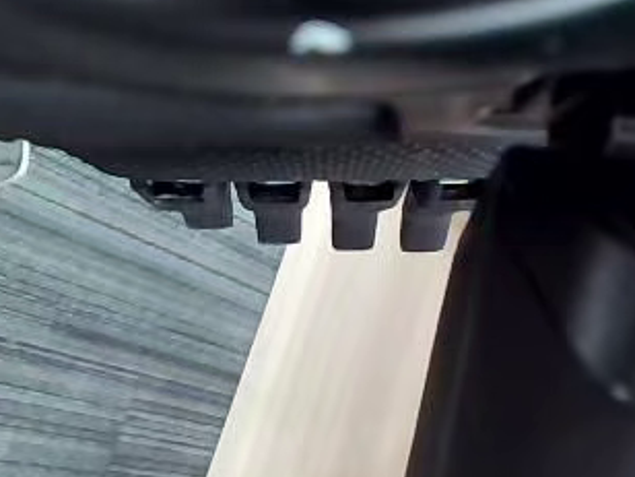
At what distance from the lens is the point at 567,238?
48mm

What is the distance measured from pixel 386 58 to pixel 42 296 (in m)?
0.527

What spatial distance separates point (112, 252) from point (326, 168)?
51.2 centimetres

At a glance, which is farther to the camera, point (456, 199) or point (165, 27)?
point (456, 199)

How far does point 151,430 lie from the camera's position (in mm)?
597

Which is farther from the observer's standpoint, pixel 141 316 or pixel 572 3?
pixel 141 316

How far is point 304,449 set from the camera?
2.109ft

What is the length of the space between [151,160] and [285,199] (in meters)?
0.048

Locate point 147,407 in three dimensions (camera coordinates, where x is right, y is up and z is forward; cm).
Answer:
(-16.5, -16.5, 59.3)

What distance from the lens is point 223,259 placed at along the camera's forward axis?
2.105ft

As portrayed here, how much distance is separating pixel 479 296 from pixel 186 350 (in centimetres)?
59.3

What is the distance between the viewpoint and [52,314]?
0.524 m

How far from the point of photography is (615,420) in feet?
0.141

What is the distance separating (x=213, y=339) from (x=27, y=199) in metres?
0.230

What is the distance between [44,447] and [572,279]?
57.1 centimetres

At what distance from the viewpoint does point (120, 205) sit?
55.9 centimetres

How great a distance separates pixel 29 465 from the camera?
51.8cm

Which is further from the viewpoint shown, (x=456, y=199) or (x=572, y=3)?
(x=456, y=199)

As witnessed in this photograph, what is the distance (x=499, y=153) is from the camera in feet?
0.214

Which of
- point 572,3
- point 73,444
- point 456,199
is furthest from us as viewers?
point 73,444

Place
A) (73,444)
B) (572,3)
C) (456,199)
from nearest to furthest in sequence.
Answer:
(572,3) < (456,199) < (73,444)

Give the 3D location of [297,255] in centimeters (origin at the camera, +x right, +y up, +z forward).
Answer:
(-2.2, -2.0, 68.3)

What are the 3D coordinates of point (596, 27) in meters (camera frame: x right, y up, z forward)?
(0.021, 0.016, 0.047)
